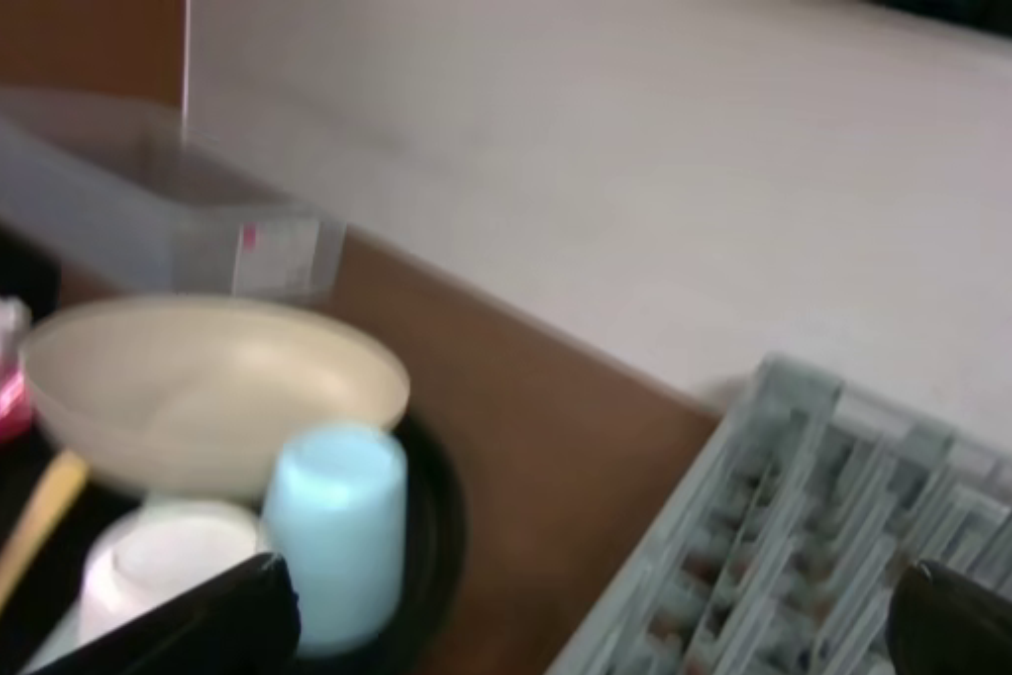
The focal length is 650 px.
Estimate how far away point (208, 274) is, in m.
0.508
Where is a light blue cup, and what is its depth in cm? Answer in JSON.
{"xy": [333, 515], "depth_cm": 27.7}
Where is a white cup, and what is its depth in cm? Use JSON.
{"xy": [171, 545], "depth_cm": 22.5}
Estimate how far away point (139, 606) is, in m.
0.203
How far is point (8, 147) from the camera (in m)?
0.526
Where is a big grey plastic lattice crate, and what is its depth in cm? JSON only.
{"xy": [834, 487], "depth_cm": 56.8}
